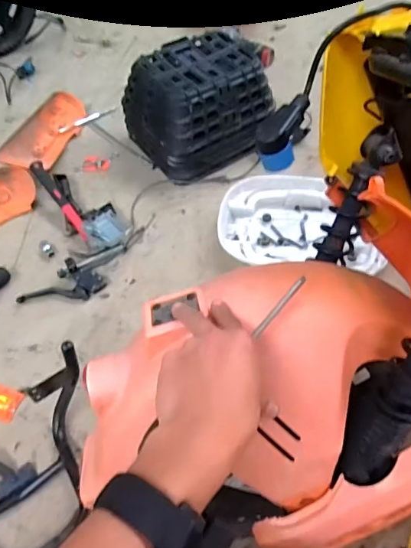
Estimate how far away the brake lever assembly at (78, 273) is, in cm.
90.4
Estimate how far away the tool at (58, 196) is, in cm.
100.2
